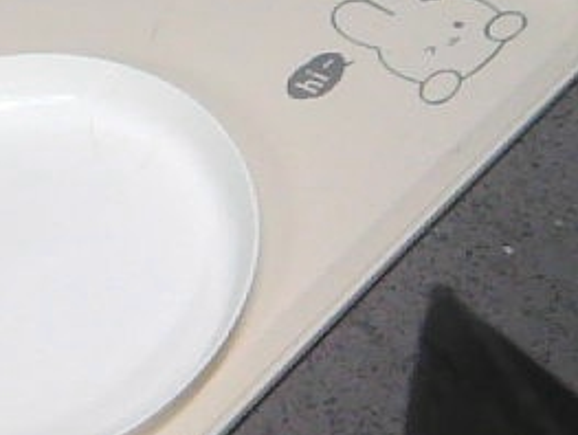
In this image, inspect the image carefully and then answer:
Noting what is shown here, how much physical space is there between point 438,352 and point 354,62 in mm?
348

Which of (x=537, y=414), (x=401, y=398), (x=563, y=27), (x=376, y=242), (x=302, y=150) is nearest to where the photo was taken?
(x=537, y=414)

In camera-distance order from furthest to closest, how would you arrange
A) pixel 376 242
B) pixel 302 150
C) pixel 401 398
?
pixel 302 150
pixel 376 242
pixel 401 398

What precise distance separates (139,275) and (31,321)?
0.135 feet

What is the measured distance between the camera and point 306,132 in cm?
42.9

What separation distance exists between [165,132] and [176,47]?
2.20 inches

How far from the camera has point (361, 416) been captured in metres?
0.352

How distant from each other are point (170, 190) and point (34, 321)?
0.074 meters

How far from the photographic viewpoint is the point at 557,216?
399 mm

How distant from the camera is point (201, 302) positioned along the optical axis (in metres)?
0.378

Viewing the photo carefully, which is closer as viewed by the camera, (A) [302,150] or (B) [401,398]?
(B) [401,398]

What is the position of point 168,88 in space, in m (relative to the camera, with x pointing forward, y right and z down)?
(0.430, -0.049, -0.052)

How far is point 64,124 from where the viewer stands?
43.5cm

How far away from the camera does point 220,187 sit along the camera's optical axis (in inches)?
16.00

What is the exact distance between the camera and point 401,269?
38.7cm

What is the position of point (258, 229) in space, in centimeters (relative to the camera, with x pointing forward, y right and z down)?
(38.1, -1.1, 0.4)

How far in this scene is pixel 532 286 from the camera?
0.380 metres

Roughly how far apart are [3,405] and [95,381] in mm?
31

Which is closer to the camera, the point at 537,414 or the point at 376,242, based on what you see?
the point at 537,414

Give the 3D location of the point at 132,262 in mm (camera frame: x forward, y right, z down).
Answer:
(390, -57, 16)

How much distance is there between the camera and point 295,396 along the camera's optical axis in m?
0.357

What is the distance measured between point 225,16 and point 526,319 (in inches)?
7.61
